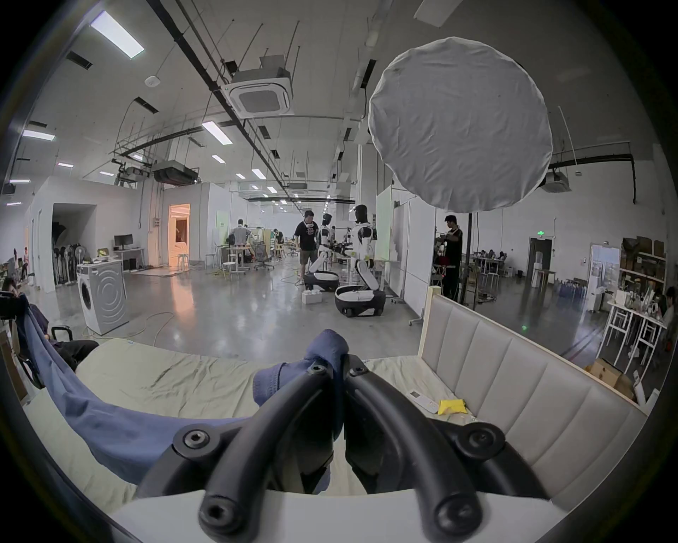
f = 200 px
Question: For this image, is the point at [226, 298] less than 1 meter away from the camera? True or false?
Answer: False.

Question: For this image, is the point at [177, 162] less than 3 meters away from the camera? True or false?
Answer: False.

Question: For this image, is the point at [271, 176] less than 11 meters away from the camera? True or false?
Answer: True.

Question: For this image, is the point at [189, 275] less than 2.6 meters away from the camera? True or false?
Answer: False.

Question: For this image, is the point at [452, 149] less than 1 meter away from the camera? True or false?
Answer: True.

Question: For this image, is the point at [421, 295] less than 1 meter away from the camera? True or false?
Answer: False.

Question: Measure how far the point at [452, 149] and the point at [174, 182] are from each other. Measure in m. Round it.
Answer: 7.7

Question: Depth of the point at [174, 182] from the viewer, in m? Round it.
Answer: 4.8

